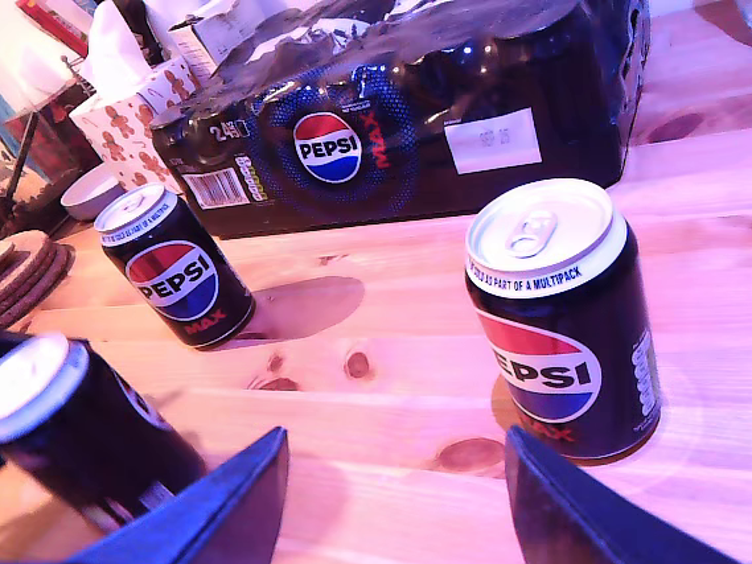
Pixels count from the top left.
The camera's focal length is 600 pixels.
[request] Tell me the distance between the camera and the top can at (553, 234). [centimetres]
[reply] The top can at (553, 234) sits about 21.2 centimeters away.
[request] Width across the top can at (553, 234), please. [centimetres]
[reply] Looks like 5.6 centimeters.
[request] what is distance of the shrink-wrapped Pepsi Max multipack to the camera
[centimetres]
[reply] 43.5 centimeters from the camera.
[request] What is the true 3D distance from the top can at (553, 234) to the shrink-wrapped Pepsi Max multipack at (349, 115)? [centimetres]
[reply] Close to 26.7 centimeters.
